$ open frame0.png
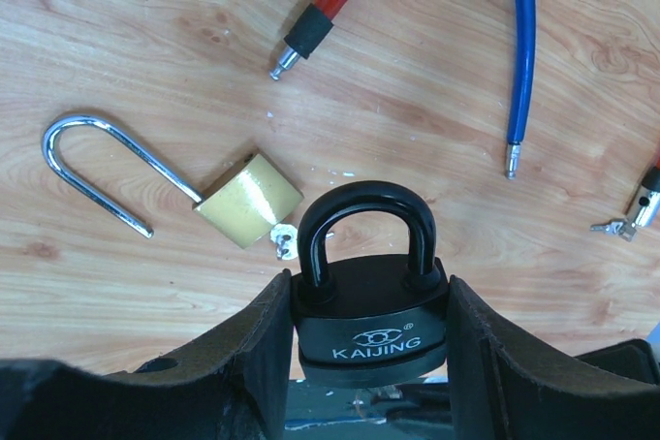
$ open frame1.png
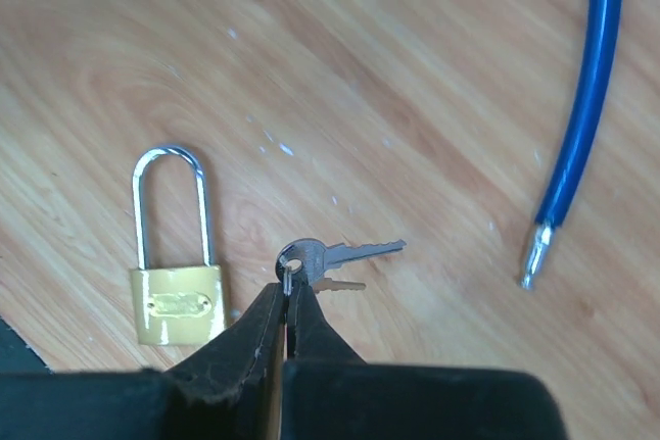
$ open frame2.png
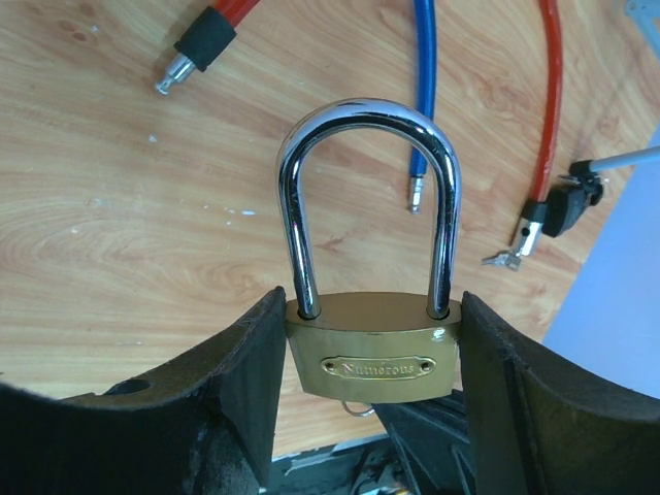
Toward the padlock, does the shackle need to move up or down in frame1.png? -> down
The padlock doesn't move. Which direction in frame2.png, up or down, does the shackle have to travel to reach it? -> down
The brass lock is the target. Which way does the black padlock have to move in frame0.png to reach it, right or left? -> left
